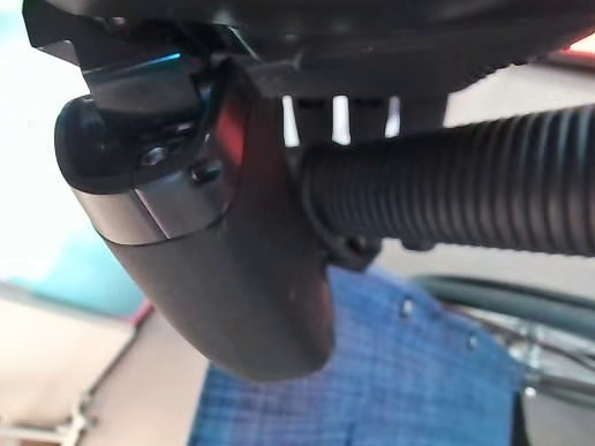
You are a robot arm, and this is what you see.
[request] Of the point at 349,127 and the point at 233,265, which has the smaller depth?
A) the point at 233,265
B) the point at 349,127
[reply] A
[request] Of the point at 218,57 and the point at 423,295, which has the smaller depth?
A) the point at 218,57
B) the point at 423,295
[reply] A
[request] Less than 5 inches between the lens and the point at 404,175?
A) No
B) Yes
[reply] B
[request] the depth at the point at 194,44?
A) 2 inches
B) 1 inch
[reply] A
[request] What's the 3D distance the point at 233,265 to the point at 349,127?
A) 3 inches
B) 4 inches
[reply] A
[request] Give the 3D distance separating the point at 378,236 and the point at 218,57.
A) 3 inches
B) 1 inch
C) 6 inches
D) 2 inches
[reply] D
[request] how far away is the point at 378,236 from the camera in this shot
A) 5 inches
B) 3 inches
C) 2 inches
D) 1 inch
[reply] B
[request] Judging from the image, how far is the point at 423,295 from the point at 194,44?
A) 11 inches
B) 5 inches
[reply] A
